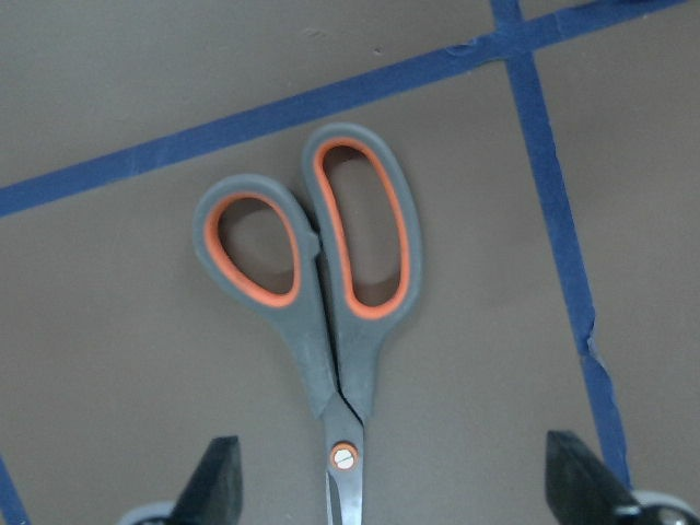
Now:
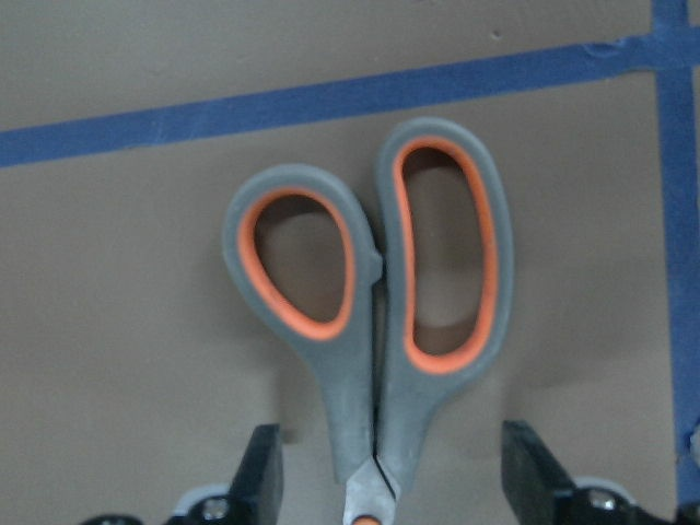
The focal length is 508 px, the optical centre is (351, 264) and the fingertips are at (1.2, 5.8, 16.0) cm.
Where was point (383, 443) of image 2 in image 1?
[344, 380]
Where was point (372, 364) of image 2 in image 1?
[325, 320]
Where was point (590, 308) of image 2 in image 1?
[487, 251]
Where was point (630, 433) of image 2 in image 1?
[540, 344]
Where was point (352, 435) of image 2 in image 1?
[319, 378]
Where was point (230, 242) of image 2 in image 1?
[199, 242]
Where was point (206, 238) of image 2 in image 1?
[181, 243]
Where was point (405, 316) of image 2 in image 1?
[343, 278]
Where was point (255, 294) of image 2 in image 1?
[225, 280]
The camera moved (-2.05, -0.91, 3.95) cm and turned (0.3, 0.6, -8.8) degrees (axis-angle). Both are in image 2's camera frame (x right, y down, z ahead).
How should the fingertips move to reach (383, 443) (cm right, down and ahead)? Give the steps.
Same point in image 1: (344, 380)
Lens distortion: small
With the camera's turn undone = (344, 380) rotated by (-0.3, -0.6, 8.8) degrees = (321, 380)
Disparity in y = 380 - 443 = -63 px
Pixels from centre = 380 - 264 = 116 px
Depth = (focal length * move down - pixels from centre * move ahead) / disparity = (508 * (-0.91) - 116 * 3.95) / (-63) = (-462.28 - 458.2) / (-63) = -920.48 / (-63) = 14.6 cm
Right of the camera = (x - centre x) * depth / focal length = (383 - 351) * 14.6 / 508 = 0.9 cm
Down from the camera = (y - centre y) * depth / focal length = (443 - 264) * 14.6 / 508 = 5.1 cm
Offset = (right, down, depth) - fingertips = (0.9, 5.1, 14.6) - (1.2, 5.8, 16.0) = (-0.3, -0.7, -1.4) cm
Would closing now pinch that exact spot? yes
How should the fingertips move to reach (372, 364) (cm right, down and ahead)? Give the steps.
Same point in image 1: (325, 320)
Lens distortion: small
With the camera's turn undone = (325, 320) rotated by (-0.3, -0.6, 8.8) degrees = (311, 318)
Disparity in x = 311 - 372 = -61 px
Pixels from centre = 311 - 351 = -40 px
Depth = (focal length * move right - pixels from centre * move ahead) / disparity = (508 * (-2.05) - (-40) * 3.95) / (-61) = (-1041.4 - (-158)) / (-61) = -883.4 / (-61) = 14.5 cm
Right of the camera = (x - centre x) * depth / focal length = (372 - 351) * 14.5 / 508 = 0.6 cm
Down from the camera = (y - centre y) * depth / focal length = (364 - 264) * 14.5 / 508 = 2.9 cm
Offset = (right, down, depth) - fingertips = (0.6, 2.9, 14.5) - (1.2, 5.8, 16.0) = (-0.6, -2.9, -1.5) cm
Would closing now pinch that exact spot? no
